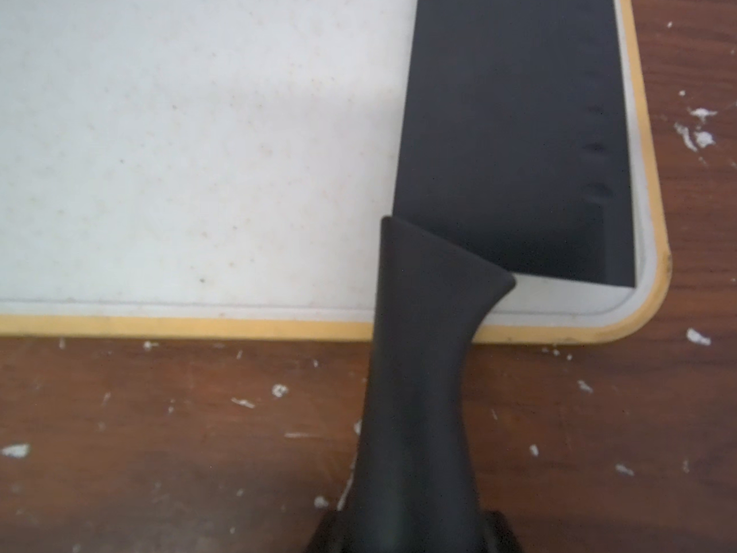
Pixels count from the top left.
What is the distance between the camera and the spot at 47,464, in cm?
Approx. 10.4 cm.

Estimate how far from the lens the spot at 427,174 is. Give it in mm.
Approx. 121 mm.

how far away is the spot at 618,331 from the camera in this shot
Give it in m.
Approx. 0.109 m.

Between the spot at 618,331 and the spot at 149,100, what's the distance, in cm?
Approx. 16.0 cm.

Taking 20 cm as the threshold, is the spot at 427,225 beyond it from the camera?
No.

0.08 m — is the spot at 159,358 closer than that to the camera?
No.

